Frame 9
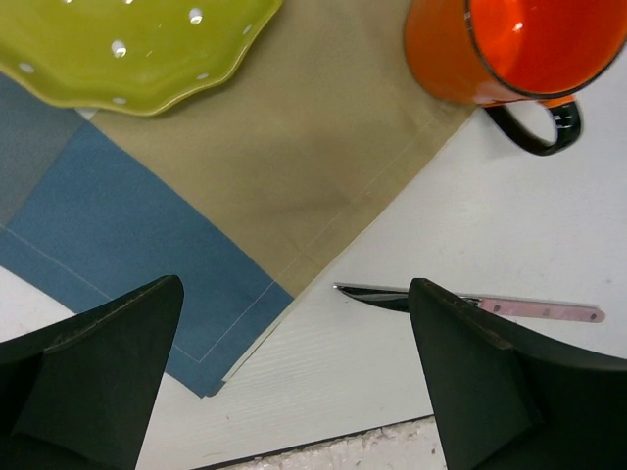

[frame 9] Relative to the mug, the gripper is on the left.
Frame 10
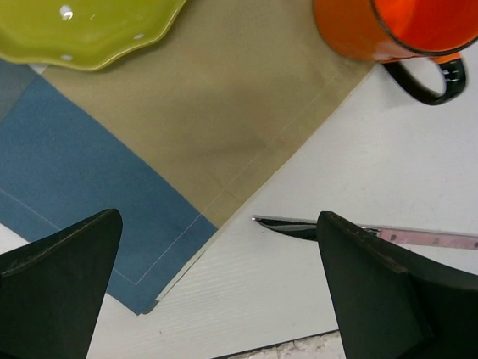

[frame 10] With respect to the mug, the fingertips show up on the left side of the frame.
